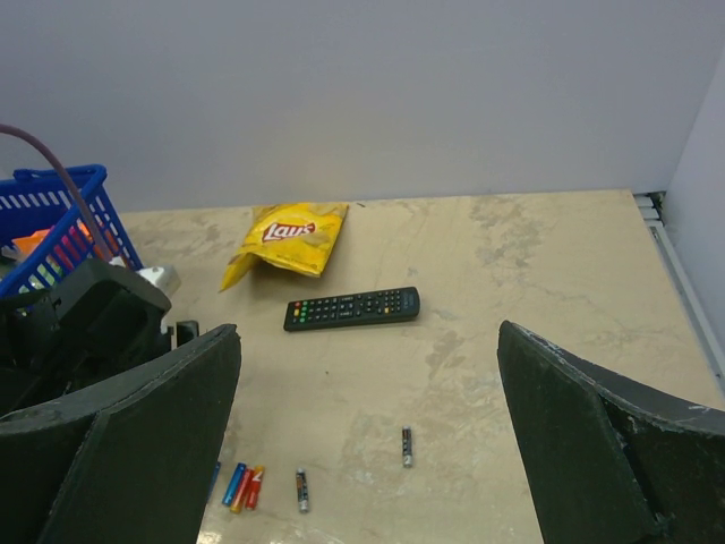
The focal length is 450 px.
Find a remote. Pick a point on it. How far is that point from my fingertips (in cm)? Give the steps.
Where the fingertips would meet: at (367, 332), depth ≈ 14.9 cm
Remote: at (389, 305), depth ≈ 58.6 cm
Forward = object depth - fingertip depth = 58.6 - 14.9 = 43.7 cm
Right of the fingertips ≈ 2.5 cm
Down from the fingertips ≈ 1.7 cm
Distance = √(forward² + right² + down²) = √(43.7² + 2.5² + 1.7²) = 43.8 cm
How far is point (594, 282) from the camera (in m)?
0.590
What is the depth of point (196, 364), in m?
0.111
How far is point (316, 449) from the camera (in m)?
0.491
